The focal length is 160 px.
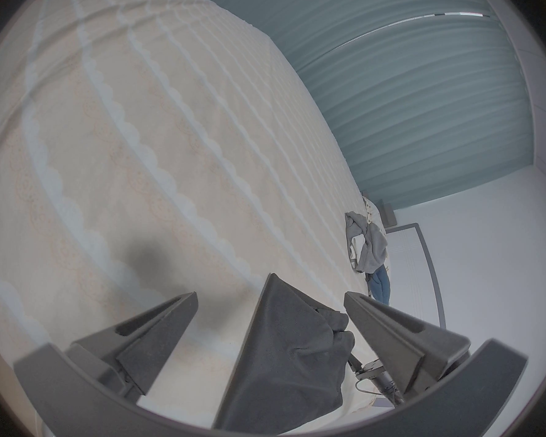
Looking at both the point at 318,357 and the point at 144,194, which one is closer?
the point at 144,194

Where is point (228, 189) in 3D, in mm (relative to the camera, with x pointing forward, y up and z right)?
(178, 33, -51)

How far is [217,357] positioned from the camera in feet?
0.366

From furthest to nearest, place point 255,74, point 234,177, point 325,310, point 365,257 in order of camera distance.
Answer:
point 365,257 → point 255,74 → point 325,310 → point 234,177

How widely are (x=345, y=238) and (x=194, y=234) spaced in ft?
1.604

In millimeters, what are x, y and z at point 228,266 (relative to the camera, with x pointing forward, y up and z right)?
(153, -48, -44)

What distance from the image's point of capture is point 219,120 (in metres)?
0.190

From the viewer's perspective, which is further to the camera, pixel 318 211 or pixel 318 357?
pixel 318 211

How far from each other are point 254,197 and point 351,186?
0.939m

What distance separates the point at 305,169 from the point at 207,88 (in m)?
0.268

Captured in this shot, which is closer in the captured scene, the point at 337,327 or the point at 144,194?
the point at 144,194

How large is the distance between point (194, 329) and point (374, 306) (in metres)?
0.132

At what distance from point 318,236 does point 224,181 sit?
23.5cm

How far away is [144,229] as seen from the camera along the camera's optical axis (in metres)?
0.101

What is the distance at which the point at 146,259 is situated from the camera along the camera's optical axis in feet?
0.317

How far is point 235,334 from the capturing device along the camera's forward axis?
13.4cm

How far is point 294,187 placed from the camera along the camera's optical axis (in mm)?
308

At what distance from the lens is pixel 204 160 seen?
0.524 ft

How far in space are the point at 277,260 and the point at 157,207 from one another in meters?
0.157

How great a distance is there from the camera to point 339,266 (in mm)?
404

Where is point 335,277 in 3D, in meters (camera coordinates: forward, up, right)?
(0.364, -0.143, 0.153)

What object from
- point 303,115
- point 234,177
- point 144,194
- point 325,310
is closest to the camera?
point 144,194

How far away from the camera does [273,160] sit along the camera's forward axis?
0.270 m
